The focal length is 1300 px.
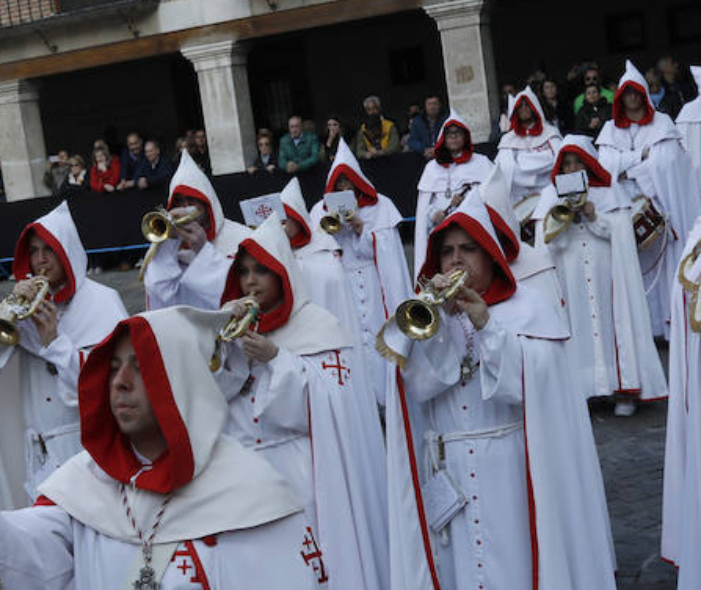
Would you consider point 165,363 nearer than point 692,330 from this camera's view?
Yes

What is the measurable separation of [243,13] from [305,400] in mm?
15852

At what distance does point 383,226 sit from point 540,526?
5.49 m

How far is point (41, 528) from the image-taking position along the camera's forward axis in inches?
129

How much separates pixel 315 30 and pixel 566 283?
14.8m

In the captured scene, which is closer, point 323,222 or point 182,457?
point 182,457

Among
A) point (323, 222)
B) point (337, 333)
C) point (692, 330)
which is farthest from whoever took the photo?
point (323, 222)

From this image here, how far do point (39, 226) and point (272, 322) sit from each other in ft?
4.05

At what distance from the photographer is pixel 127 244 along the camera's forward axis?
19.6 meters

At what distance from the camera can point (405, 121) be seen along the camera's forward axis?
77.8ft

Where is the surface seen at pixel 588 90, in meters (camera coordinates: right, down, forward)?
(3.10, -2.67, 17.23)

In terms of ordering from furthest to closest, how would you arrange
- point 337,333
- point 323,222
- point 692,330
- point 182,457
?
point 323,222
point 337,333
point 692,330
point 182,457

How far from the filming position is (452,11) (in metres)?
19.1

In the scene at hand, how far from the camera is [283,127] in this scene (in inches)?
976

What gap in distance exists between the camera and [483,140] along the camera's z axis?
19.2 metres

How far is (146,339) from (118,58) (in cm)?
1895

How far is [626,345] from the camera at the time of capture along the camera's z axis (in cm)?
940

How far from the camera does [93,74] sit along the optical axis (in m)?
25.9

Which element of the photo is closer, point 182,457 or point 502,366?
point 182,457

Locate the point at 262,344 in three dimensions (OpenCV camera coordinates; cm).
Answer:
(-35, 20, 516)

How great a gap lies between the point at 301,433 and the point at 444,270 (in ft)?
2.94

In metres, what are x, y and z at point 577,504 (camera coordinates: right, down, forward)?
(0.84, 0.78, 4.93)

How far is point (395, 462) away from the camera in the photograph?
514cm
